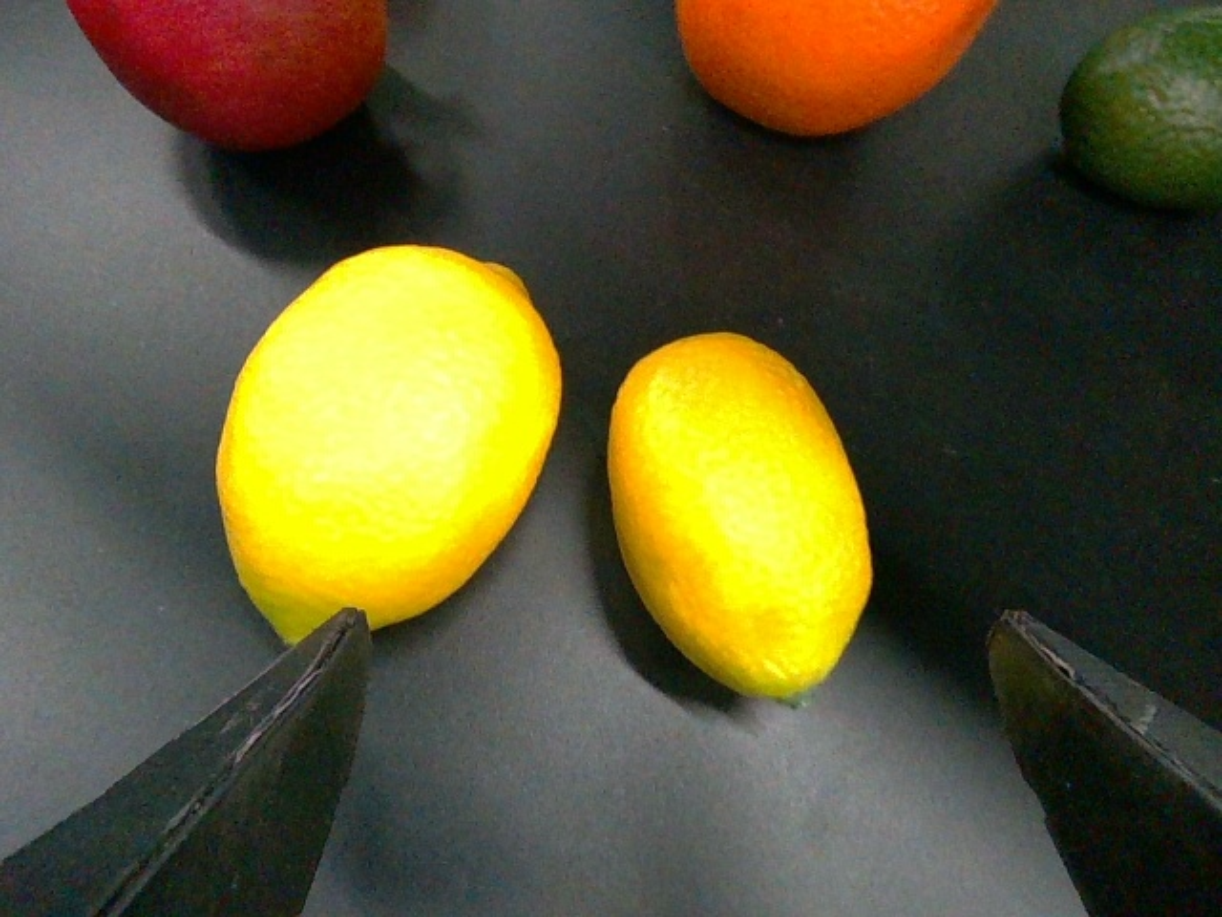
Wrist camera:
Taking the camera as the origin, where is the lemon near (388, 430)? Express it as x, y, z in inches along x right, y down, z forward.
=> [-1.6, -0.3, 5.4]
